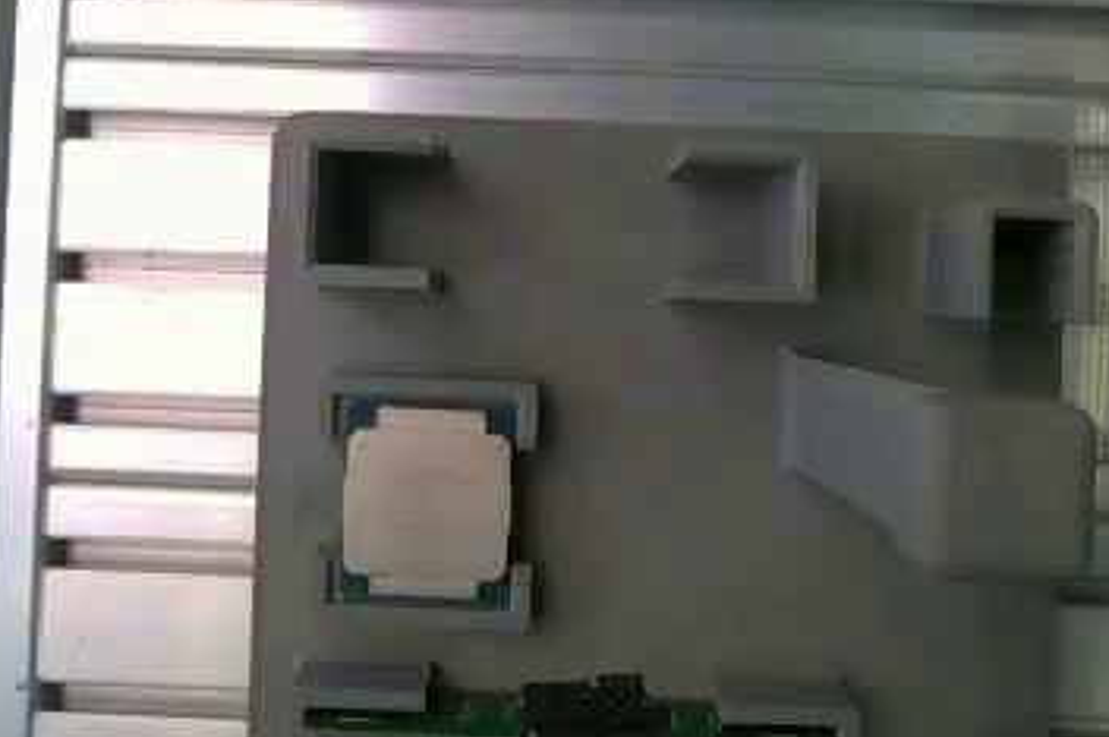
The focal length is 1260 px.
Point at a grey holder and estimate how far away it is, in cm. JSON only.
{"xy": [978, 483], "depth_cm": 20.0}
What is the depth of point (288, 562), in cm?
33.9
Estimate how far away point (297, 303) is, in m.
0.341
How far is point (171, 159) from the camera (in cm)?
35.0
